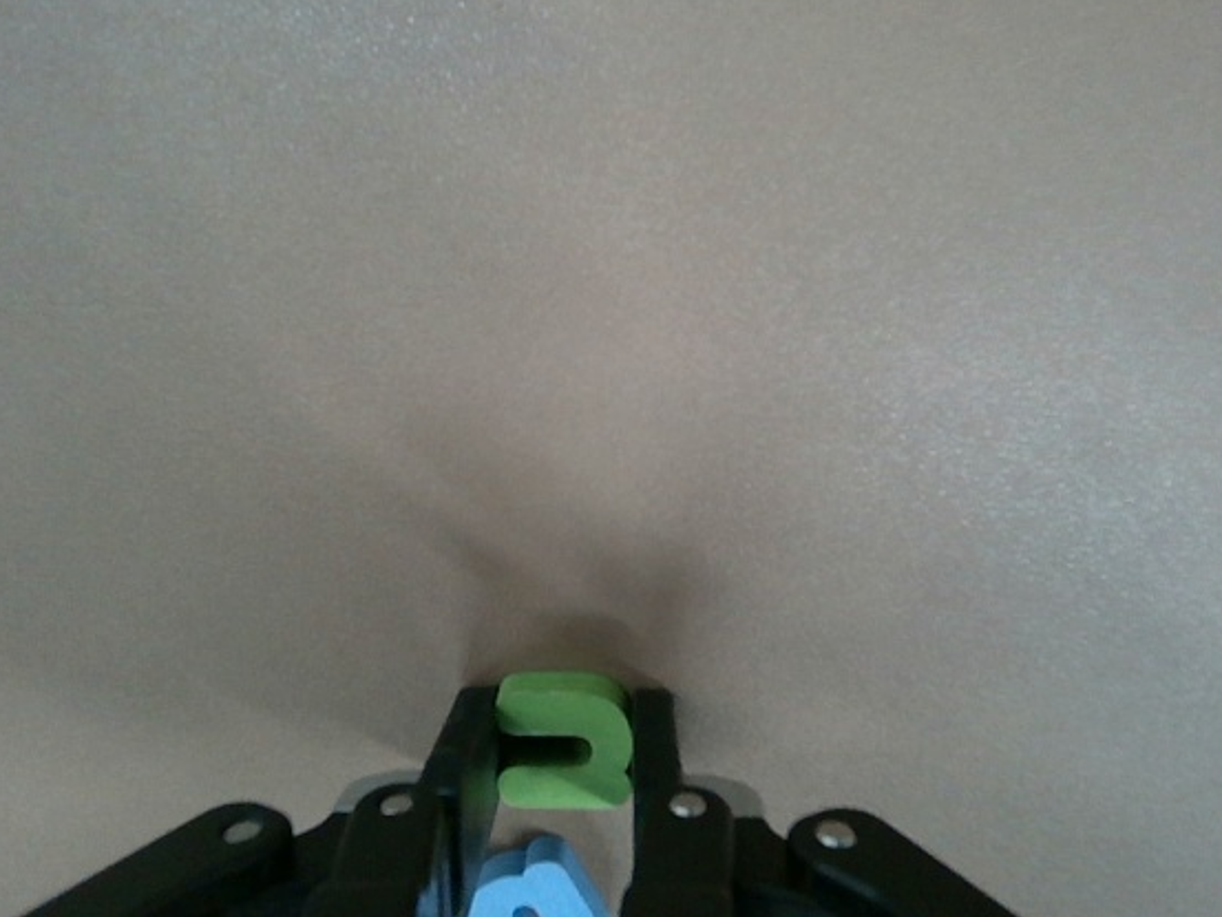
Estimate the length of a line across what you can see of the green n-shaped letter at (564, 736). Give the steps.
Real span ≈ 2.5 cm
Opposite edges: (564, 672), (564, 807)
Span in the image = 807 - 672 = 135 px
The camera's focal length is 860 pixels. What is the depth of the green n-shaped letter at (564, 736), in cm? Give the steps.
Distance = focal length × real span / span in the image = 860 × 2.5 / 135 = 15.9 cm
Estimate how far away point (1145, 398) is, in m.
0.14
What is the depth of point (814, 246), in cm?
13.7
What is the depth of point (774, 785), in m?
0.16
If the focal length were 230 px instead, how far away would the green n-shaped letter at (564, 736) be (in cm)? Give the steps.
Distance = focal length × real span / span in the image = 230 × 2.5 / 135 = 4.3 cm
